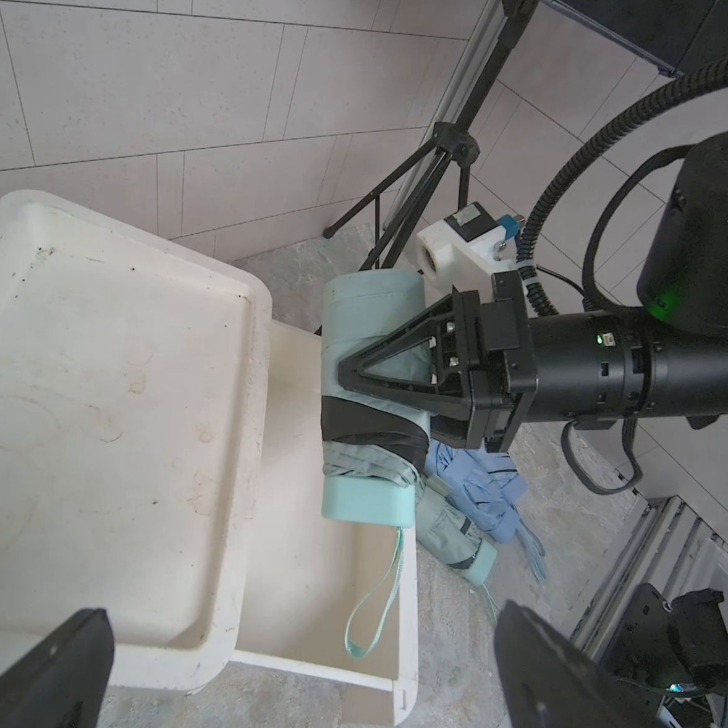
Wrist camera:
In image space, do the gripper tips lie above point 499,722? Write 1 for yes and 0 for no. 1
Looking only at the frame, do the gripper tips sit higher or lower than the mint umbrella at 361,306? lower
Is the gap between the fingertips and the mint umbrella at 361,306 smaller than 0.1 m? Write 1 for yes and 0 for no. 0
